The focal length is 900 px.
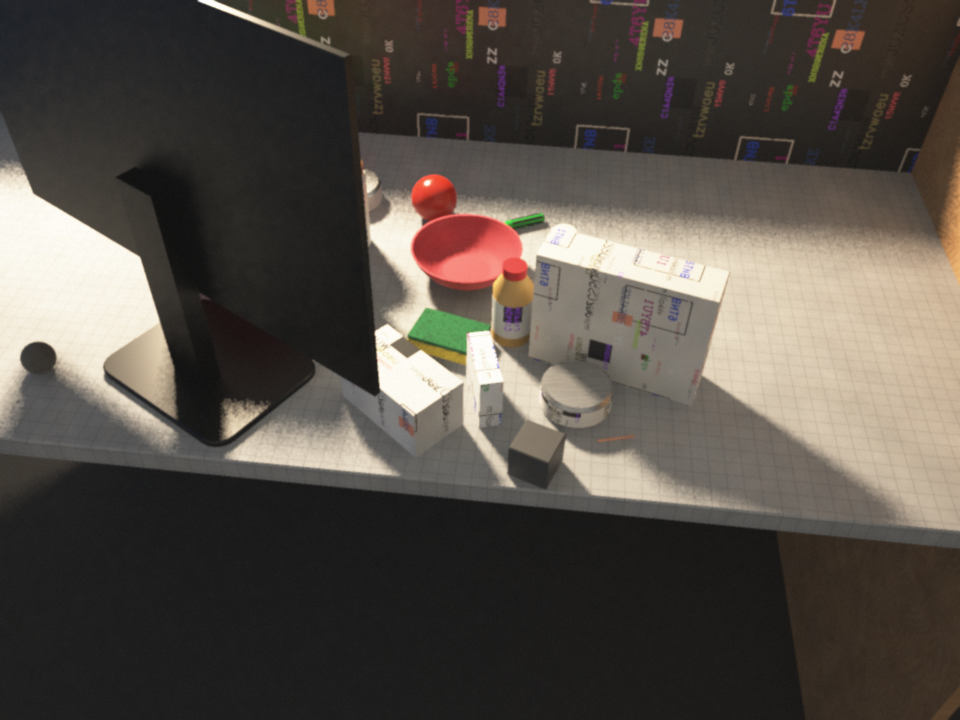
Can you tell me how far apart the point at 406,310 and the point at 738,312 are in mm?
441

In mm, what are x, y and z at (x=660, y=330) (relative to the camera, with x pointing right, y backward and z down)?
(204, -1012, -33)

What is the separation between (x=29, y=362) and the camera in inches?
41.74

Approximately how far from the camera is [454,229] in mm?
1268

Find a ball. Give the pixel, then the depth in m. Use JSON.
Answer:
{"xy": [434, 197], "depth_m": 1.278}

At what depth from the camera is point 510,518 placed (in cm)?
204.2

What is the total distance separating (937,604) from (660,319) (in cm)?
61.0

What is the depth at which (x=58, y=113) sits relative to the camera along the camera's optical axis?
3.120ft

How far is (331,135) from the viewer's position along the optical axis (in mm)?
693

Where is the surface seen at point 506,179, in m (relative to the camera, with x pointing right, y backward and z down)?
(0.042, -1.411, -0.284)

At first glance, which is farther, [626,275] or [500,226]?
[500,226]

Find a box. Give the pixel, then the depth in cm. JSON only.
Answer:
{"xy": [484, 379], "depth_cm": 99.4}

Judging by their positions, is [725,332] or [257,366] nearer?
[257,366]

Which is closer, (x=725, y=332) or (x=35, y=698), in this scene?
(x=725, y=332)

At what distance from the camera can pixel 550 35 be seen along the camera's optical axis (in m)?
1.35

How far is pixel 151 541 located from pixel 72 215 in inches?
43.07

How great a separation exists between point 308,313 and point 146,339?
356 mm

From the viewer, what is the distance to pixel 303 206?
77.0 cm

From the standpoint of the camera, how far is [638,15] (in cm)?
131.7
